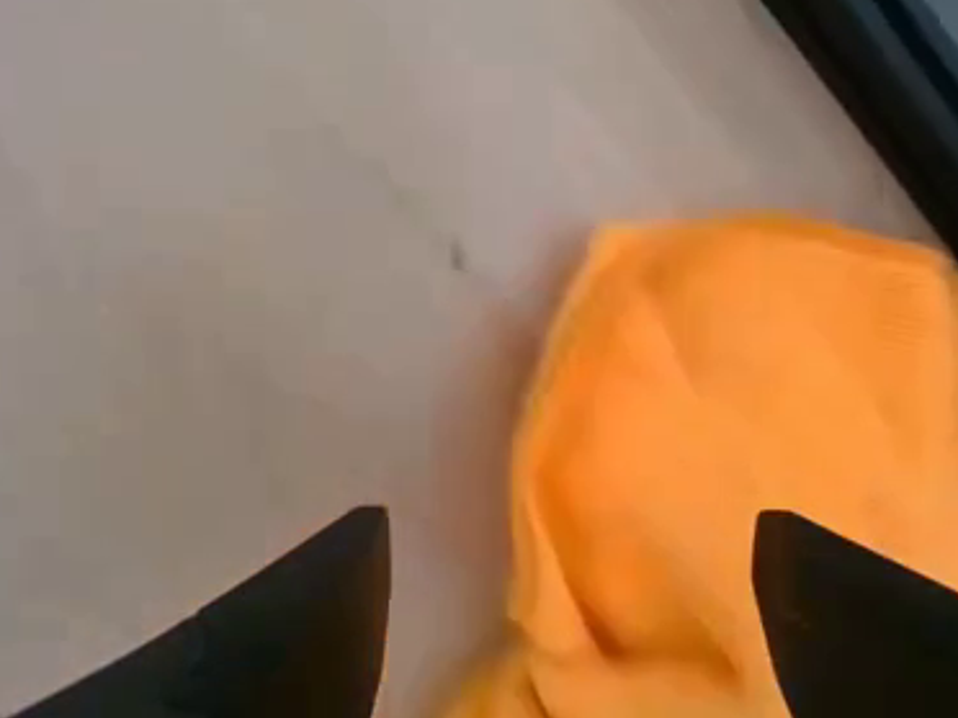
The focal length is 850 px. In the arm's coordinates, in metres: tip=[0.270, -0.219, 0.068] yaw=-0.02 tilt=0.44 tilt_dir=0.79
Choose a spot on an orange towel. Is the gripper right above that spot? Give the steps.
Orange towel: at (789, 369)
Going straight down, the gripper lands at: (445, 474)
Gap right in the image ≈ 0.084 m
Gap up in the image ≈ 0.024 m
Image right, in the arm's axes = (cos(yaw), sin(yaw)) = (cos(-0.02), sin(-0.02)) = (1.000, -0.020)
Image up, in the arm's axes = (-sin(yaw), cos(yaw)) = (0.020, 1.000)
Move = gap right * image right + gap up * image up = 0.084 * (1.000, -0.020) + 0.024 * (0.020, 1.000) = (0.084, 0.022) m
Goal = tip + move = (0.270, -0.219) + (0.084, 0.022) = (0.354, -0.197) m
Distance to move = sqrt(0.084^2 + 0.022^2) = 0.087 m
Lined up (within 0.02 m)? 0.087 >= 0.02, so no
